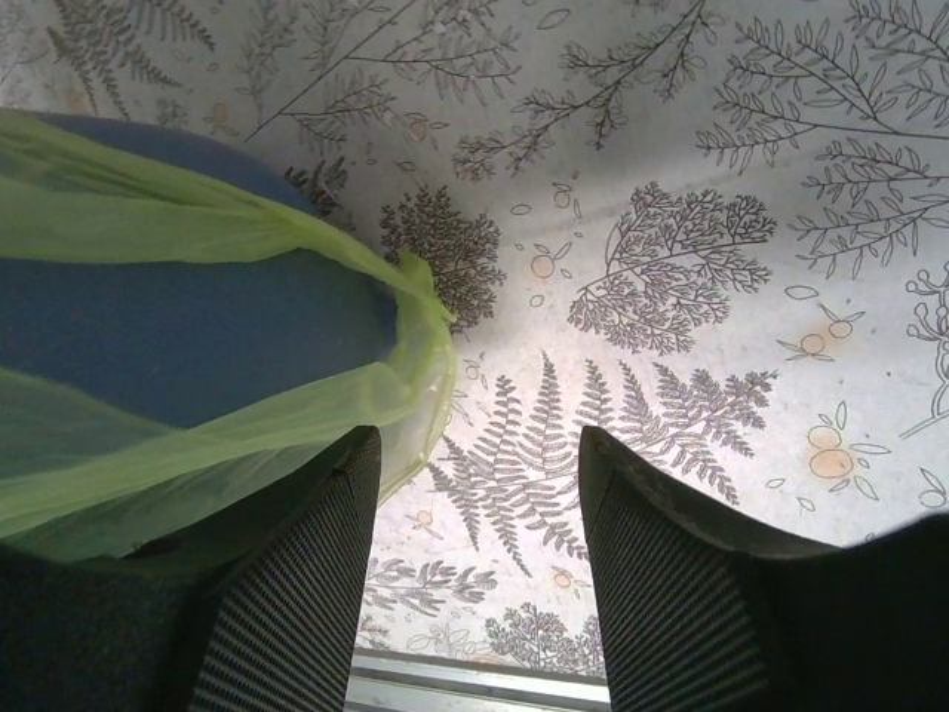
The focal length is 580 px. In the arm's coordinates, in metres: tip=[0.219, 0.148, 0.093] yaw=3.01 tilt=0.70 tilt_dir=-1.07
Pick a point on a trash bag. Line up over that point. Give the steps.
Trash bag: pixel (100, 481)
Going straight down, the gripper lands at: (579, 343)
Error right in the picture ~ -0.039 m
Error up in the picture ~ 0.014 m (measured in the arm's xy plane; from this camera angle, the point appears below the landing spot)
Picture right, in the arm's axes = (cos(yaw), sin(yaw)) = (cos(3.01), sin(3.01)) = (-0.991, 0.131)
Picture up, in the arm's axes = (-sin(yaw), cos(yaw)) = (-0.131, -0.991)
Move = error right * picture right + error up * picture up = -0.039 * (-0.991, 0.131) + 0.014 * (-0.131, -0.991) = (0.037, -0.019) m
Goal = tip + move = (0.219, 0.148) + (0.037, -0.019) = (0.256, 0.129) m
Length of the move = sqrt(0.037**2 + (-0.019)**2) = 0.042 m
Already lined up (within 0.02 m)? 0.042 >= 0.02, so no
